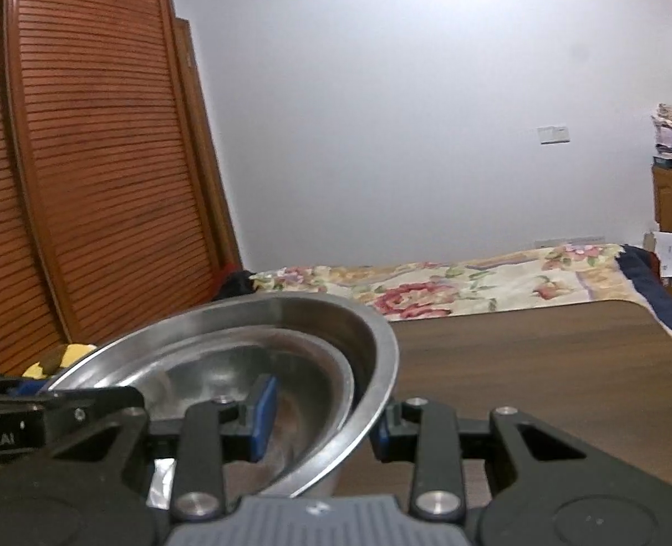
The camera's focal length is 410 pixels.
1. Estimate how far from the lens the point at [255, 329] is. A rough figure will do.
0.19 m from the camera.
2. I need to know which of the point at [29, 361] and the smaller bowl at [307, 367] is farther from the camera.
The point at [29, 361], I'd say.
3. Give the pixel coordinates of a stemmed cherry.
I don't see the stemmed cherry anywhere in the frame.
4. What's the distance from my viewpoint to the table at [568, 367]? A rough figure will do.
Around 0.32 m.
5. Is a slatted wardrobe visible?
Yes.
